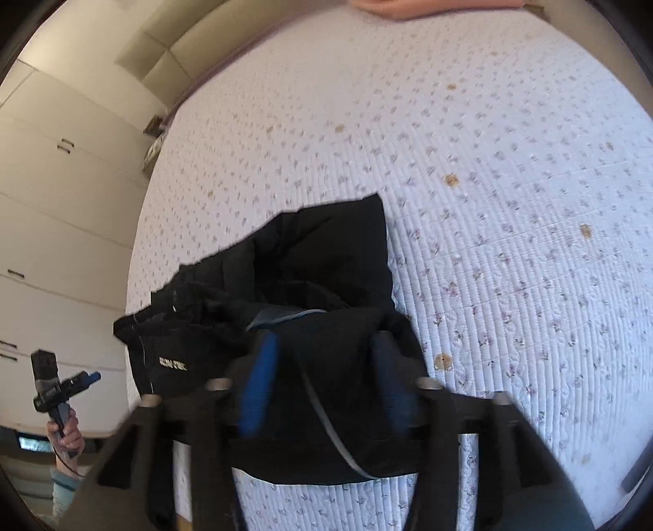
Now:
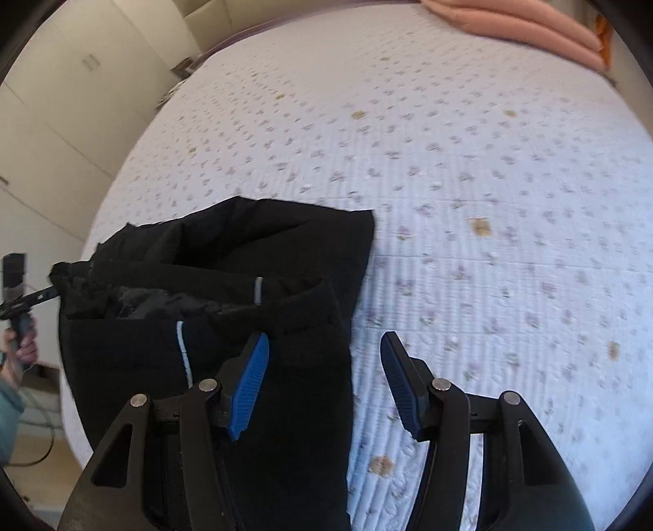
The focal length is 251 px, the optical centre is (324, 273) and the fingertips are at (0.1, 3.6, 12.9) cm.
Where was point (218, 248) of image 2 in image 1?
[277, 252]
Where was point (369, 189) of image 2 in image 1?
[368, 180]
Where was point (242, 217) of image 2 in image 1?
[290, 225]
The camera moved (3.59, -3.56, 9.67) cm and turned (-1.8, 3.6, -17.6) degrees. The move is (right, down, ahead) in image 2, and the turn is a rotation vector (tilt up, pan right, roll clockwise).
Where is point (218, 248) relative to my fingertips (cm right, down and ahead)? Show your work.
In image 1: (277, 252)
Lens distortion: too large to triangulate
Estimated depth ≈ 23.1 cm
Right of the camera ≈ -10.5 cm
Down from the camera ≈ -2.5 cm
From the fingertips = (right, down, depth) - fingertips = (-10.5, -2.5, 23.1) - (0.1, 3.6, 12.9) = (-10.6, -6.1, 10.2) cm
Would closing now pinch that exact spot? no
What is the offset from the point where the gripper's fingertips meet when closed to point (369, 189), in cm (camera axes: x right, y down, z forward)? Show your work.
In image 1: (368, 180)
Lens distortion: too large to triangulate
Estimated depth ≈ 25.8 cm
Right of the camera ≈ 4.9 cm
Down from the camera ≈ -9.1 cm
From the fingertips = (right, down, depth) - fingertips = (4.9, -9.1, 25.8) - (0.1, 3.6, 12.9) = (4.8, -12.7, 12.9) cm
Would closing now pinch that exact spot? no
